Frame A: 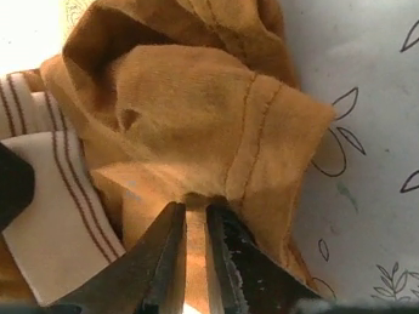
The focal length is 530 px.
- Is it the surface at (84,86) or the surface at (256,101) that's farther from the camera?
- The surface at (84,86)
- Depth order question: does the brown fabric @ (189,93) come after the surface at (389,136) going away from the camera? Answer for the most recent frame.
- Yes
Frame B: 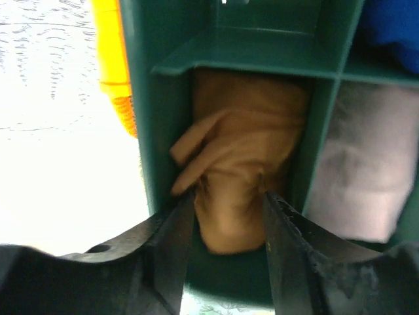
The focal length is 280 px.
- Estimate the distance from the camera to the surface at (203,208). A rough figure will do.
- About 14 cm
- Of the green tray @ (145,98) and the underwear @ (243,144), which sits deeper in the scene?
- The underwear
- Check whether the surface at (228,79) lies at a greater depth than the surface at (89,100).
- No
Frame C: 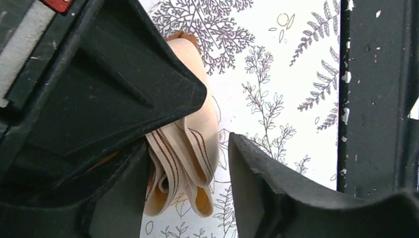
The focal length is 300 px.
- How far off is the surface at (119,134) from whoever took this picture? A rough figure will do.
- About 11 cm
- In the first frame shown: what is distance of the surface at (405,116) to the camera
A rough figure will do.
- About 10 cm
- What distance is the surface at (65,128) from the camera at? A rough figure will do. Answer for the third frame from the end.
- About 17 cm
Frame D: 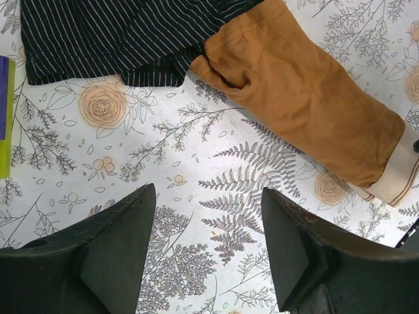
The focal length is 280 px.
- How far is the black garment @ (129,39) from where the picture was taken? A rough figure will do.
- About 22 cm
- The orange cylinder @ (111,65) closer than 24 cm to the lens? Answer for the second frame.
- Yes
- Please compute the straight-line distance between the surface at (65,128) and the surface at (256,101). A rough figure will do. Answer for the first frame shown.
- About 8 cm
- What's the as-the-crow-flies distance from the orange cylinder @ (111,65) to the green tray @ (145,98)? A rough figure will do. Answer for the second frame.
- About 5 cm
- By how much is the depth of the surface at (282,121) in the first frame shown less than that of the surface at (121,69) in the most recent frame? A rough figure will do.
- 12 cm
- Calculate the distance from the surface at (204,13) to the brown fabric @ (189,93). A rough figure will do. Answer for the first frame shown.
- About 2 cm
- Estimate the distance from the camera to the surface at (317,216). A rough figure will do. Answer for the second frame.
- About 15 cm
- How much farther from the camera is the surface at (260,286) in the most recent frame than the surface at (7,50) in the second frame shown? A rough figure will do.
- 11 cm
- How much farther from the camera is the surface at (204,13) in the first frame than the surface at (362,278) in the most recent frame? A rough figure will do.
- 7 cm
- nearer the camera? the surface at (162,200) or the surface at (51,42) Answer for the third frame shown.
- The surface at (51,42)
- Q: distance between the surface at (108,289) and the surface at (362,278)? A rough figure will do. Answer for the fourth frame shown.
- About 7 cm
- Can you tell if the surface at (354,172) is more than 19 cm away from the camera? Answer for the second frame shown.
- No
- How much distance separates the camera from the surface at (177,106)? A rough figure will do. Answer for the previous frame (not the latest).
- About 13 cm
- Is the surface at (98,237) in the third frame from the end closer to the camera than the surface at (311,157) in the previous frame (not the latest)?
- No
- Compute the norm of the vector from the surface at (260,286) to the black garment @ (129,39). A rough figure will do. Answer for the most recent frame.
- About 27 cm
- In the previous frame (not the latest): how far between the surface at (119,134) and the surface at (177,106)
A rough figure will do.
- About 3 cm
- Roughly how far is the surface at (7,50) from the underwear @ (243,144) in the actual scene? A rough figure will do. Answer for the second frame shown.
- About 17 cm
